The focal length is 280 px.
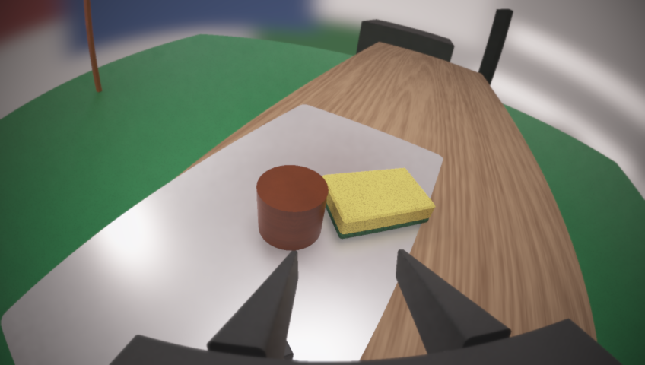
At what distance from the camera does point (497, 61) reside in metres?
1.879

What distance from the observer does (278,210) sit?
0.210 metres

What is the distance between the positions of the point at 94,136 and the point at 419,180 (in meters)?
2.419

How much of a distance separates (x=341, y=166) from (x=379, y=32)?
4.638 feet

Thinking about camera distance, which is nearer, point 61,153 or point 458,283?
point 458,283

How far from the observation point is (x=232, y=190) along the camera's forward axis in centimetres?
29.0

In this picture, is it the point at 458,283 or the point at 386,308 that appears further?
the point at 458,283

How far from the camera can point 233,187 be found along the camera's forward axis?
294 mm

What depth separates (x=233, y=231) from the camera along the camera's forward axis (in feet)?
0.811

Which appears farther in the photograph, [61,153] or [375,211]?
[61,153]

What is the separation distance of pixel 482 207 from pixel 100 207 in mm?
1686

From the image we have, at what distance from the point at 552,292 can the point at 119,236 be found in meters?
0.460

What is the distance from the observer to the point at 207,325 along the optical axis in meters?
0.174

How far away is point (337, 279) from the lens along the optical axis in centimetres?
22.3

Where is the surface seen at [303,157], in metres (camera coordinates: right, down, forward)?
(-0.025, -0.032, 0.354)

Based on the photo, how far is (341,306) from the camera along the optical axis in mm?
203

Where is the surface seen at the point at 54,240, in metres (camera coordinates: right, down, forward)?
(-1.404, 0.305, 0.956)

